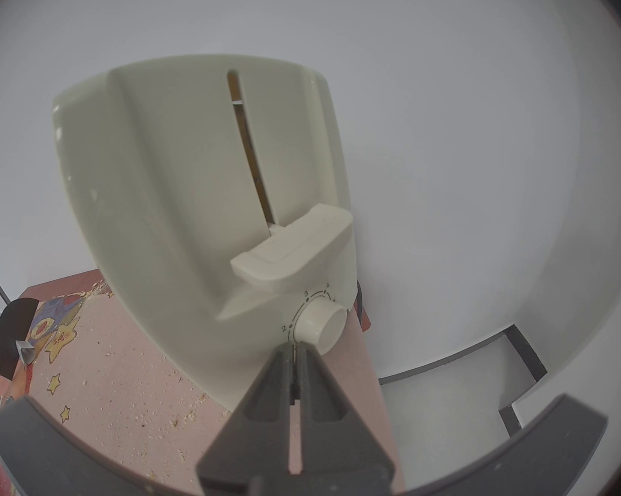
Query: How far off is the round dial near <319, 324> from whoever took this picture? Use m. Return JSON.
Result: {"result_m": 0.088}
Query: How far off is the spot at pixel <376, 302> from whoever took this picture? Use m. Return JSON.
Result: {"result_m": 0.412}
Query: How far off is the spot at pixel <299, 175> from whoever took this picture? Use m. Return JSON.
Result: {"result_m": 0.079}
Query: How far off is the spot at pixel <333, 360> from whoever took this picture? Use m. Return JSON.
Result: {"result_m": 0.119}
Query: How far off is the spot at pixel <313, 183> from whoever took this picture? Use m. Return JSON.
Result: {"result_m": 0.086}
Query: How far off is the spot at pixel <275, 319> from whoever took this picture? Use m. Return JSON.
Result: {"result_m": 0.078}
